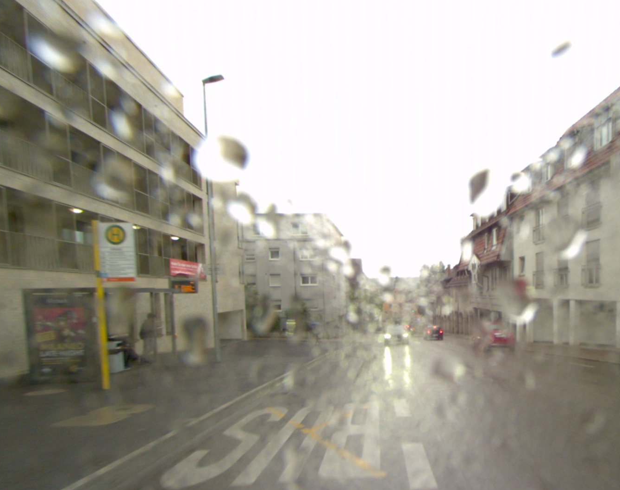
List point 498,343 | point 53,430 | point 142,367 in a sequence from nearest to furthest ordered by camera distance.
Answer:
point 53,430
point 142,367
point 498,343

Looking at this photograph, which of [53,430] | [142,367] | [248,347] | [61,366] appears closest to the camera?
[53,430]

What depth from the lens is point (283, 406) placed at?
8535 millimetres

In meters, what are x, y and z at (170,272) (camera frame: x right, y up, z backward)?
(-6.92, -1.64, -24.68)

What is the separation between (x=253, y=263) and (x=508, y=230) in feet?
92.9

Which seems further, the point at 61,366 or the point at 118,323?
the point at 118,323

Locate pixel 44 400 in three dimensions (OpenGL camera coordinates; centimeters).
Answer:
(-528, -330, -981)

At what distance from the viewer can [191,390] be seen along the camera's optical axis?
10.6m

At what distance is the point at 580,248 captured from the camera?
61.3ft

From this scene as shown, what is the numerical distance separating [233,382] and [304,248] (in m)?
36.3

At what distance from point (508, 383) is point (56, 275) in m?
15.1

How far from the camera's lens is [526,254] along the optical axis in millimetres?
26047

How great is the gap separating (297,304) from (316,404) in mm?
38221

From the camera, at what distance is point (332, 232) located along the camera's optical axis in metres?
53.4

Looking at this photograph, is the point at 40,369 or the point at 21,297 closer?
the point at 40,369

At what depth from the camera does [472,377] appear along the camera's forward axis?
33.8 ft

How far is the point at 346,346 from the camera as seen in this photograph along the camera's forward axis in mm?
32691

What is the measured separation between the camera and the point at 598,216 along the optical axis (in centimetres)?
1723

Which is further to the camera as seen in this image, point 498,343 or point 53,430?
point 498,343

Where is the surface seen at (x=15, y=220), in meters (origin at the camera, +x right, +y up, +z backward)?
(-9.82, 0.58, -18.03)

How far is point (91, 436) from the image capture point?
6508mm

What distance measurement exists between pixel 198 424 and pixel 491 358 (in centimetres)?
1289

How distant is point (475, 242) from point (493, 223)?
792 centimetres
